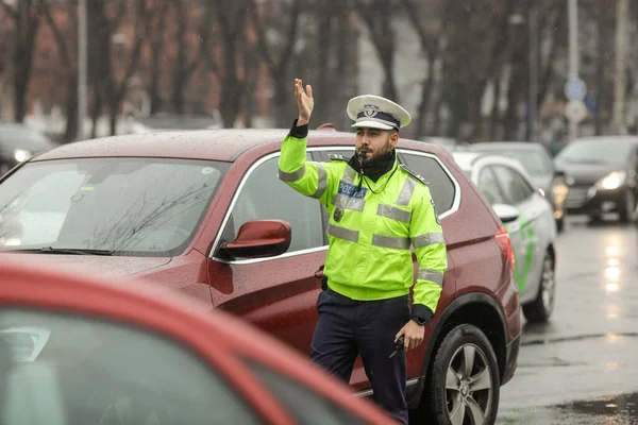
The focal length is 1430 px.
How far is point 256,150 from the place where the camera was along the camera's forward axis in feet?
19.5

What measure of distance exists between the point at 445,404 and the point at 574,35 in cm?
3966

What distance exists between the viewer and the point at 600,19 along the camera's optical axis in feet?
192

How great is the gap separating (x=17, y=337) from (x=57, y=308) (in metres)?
0.12

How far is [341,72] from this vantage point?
56656 millimetres

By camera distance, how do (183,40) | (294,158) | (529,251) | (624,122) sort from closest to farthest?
(294,158) → (529,251) → (624,122) → (183,40)

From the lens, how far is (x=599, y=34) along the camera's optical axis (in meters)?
67.6

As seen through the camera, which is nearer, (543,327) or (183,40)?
(543,327)

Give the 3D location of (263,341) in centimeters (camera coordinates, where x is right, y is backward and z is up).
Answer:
(-9, -229, -21)

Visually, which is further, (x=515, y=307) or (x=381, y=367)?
(x=515, y=307)

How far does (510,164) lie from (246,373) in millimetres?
10189

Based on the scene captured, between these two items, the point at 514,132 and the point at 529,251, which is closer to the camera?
the point at 529,251

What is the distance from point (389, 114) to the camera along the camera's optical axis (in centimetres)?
556

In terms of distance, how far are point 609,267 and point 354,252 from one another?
11751 millimetres

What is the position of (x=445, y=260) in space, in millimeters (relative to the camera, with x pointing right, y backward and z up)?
(481, -5441, -185)

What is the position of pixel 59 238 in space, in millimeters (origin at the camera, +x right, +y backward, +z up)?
(-1034, -5668, -104)

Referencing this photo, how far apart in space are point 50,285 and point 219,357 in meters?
0.28

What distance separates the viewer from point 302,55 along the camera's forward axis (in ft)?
211

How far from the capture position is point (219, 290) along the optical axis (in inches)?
211

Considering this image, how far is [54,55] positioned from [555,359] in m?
71.8

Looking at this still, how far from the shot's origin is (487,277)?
6.80 metres

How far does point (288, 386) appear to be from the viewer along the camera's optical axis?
7.34 ft

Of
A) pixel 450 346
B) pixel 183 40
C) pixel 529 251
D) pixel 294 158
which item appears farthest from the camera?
pixel 183 40
